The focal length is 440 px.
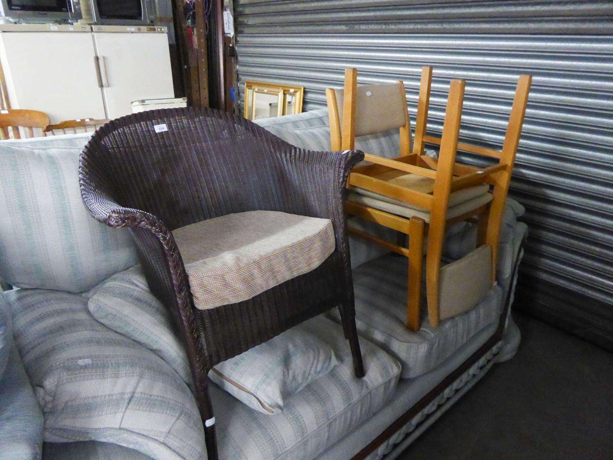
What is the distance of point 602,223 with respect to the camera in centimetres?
181

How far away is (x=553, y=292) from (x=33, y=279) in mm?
2075

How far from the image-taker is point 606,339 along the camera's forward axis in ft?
6.28

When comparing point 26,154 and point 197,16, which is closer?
point 26,154

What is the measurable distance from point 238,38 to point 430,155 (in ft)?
7.40

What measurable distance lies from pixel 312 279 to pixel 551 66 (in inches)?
55.9

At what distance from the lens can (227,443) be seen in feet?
3.29

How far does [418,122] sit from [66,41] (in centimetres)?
260

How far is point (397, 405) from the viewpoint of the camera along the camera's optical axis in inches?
52.4

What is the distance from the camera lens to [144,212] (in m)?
0.85

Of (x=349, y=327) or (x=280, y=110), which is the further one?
(x=280, y=110)

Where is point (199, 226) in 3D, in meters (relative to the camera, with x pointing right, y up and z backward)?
(-0.32, 0.01, -1.29)

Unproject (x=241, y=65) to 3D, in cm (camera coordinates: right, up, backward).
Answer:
(-54, 135, -359)

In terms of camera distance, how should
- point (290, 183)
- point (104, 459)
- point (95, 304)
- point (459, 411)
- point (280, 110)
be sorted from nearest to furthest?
1. point (104, 459)
2. point (95, 304)
3. point (290, 183)
4. point (459, 411)
5. point (280, 110)

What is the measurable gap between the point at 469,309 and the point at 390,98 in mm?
844

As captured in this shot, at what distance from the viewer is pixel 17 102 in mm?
2965

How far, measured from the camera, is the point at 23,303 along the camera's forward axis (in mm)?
1059

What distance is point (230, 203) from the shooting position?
141 cm

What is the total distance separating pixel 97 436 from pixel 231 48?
333 cm

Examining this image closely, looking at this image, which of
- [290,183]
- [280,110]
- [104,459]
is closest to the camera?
[104,459]

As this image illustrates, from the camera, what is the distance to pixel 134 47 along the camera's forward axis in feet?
11.0

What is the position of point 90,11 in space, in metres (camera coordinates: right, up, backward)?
(-1.60, 1.62, -3.24)
